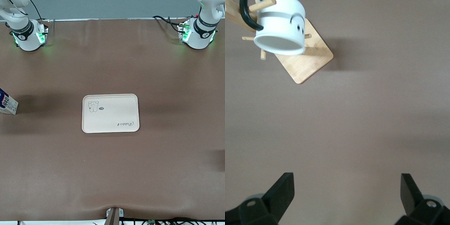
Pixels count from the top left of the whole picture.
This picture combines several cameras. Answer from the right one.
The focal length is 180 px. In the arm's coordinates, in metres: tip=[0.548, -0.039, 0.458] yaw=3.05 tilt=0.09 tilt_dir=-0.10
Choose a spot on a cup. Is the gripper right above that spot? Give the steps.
Cup: pixel (279, 28)
Where the gripper would land: (367, 120)
Error right in the picture: about -0.139 m
Error up in the picture: about 0.202 m
Picture right, in the arm's axes = (cos(yaw), sin(yaw)) = (cos(3.05), sin(3.05)) = (-0.996, 0.091)
Picture up, in the arm's axes = (-sin(yaw), cos(yaw)) = (-0.091, -0.996)
Move = error right * picture right + error up * picture up = -0.139 * (-0.996, 0.091) + 0.202 * (-0.091, -0.996) = (0.120, -0.214) m
New position = tip + move = (0.548, -0.039) + (0.120, -0.214) = (0.668, -0.253) m
Length of the move = sqrt(0.120^2 + (-0.214)^2) = 0.245 m
Lined up (within 0.02 m)? 0.245 >= 0.02, so no
